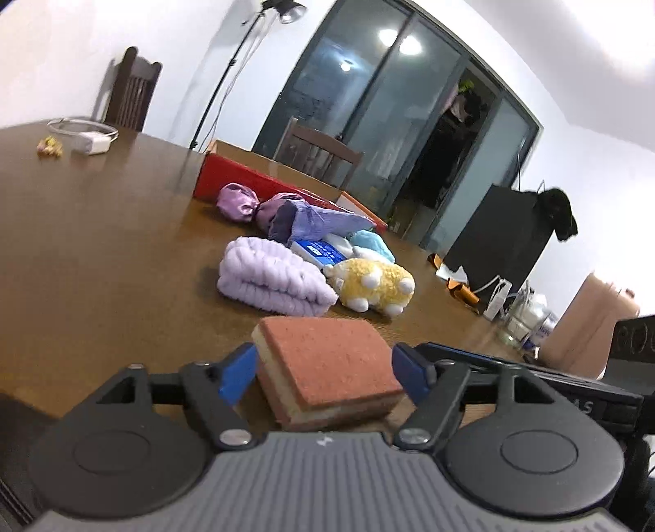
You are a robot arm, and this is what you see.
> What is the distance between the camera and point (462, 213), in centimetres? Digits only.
270.2
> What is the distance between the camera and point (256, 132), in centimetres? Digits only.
190.3
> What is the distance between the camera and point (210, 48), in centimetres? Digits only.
149.8
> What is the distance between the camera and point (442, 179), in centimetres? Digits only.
265.4
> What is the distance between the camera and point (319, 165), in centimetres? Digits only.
161.3
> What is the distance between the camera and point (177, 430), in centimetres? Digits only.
5.7
